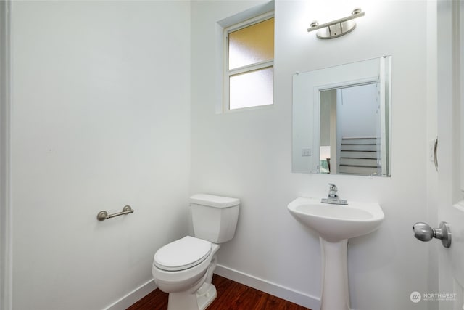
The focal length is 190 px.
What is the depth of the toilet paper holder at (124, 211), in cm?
130.7
